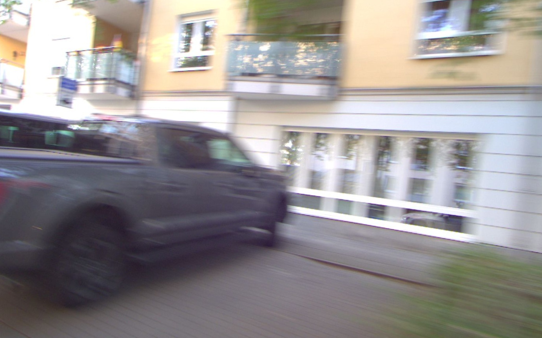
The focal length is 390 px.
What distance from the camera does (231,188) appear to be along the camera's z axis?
551 cm

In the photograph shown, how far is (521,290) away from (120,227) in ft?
14.0

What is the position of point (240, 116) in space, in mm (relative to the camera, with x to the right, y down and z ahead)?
(-811, -1315, 10213)

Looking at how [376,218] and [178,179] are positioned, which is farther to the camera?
[376,218]

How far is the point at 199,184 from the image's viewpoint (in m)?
4.97

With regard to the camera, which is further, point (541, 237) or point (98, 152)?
point (541, 237)

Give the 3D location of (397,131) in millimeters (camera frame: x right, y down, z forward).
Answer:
(2677, -760, 8278)

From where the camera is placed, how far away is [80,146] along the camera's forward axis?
16.8 ft

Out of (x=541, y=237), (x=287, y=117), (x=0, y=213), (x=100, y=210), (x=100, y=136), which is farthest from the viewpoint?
(x=287, y=117)

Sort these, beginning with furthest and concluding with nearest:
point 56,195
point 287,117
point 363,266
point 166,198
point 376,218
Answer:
1. point 287,117
2. point 376,218
3. point 363,266
4. point 166,198
5. point 56,195

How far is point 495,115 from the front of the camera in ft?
24.0

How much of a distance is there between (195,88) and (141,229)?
296 inches

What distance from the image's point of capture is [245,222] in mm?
5867

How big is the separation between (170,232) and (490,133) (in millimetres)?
6105

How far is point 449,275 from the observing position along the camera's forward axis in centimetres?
397

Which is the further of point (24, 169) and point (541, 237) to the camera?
point (541, 237)

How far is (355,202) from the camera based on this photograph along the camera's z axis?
344 inches

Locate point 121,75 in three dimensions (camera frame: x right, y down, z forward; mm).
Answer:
(-4563, -2742, 11835)

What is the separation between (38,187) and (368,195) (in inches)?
269

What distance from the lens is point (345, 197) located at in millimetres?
8805

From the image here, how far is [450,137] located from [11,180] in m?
7.43

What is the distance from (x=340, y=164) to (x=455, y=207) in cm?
255

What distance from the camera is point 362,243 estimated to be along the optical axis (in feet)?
26.8
